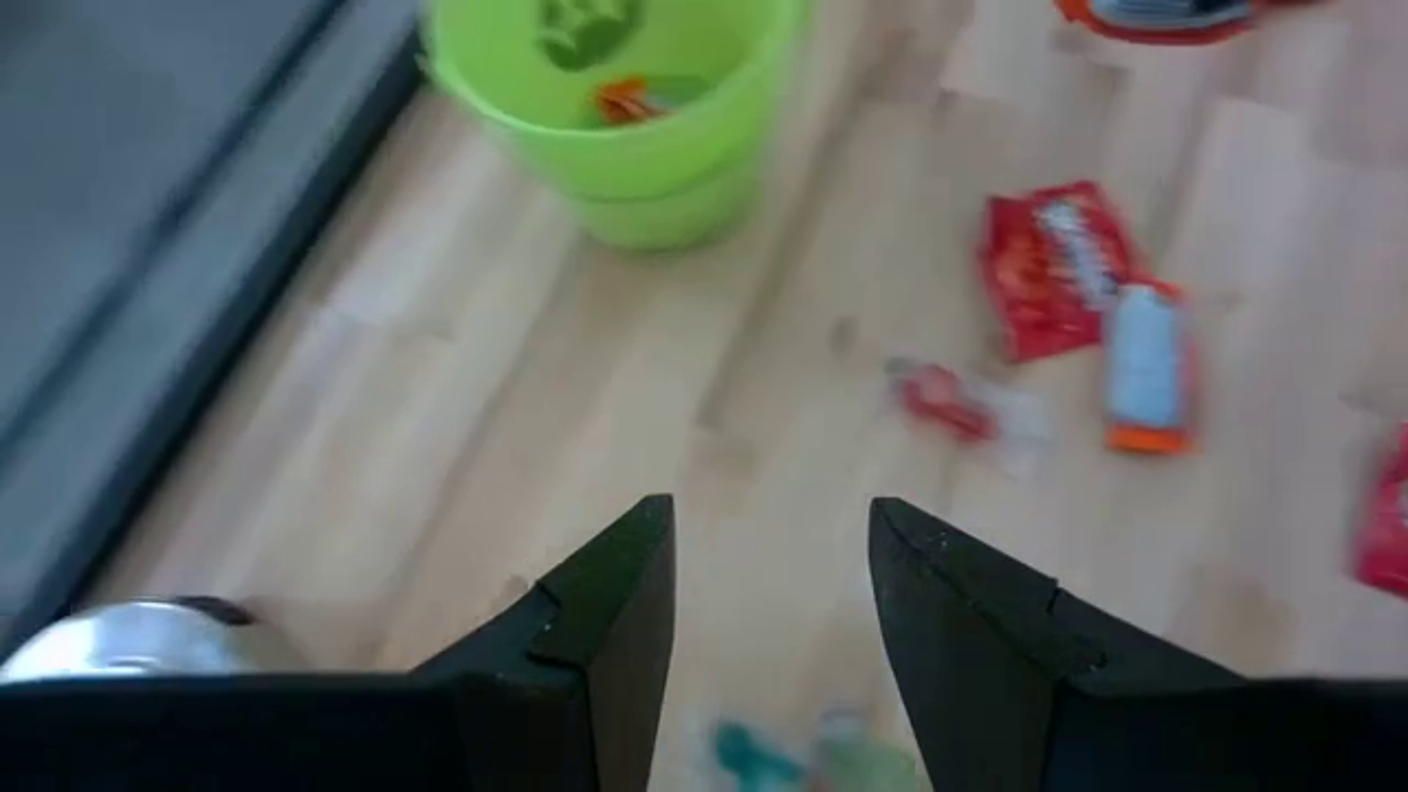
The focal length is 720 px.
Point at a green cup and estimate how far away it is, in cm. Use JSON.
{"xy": [656, 177], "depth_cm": 27.7}
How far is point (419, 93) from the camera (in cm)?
40.9
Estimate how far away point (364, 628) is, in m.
0.325
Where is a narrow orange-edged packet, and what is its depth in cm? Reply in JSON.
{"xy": [1151, 355], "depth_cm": 30.7}
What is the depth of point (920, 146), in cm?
36.9
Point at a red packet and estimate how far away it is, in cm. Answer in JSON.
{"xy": [1059, 251], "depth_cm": 33.7}
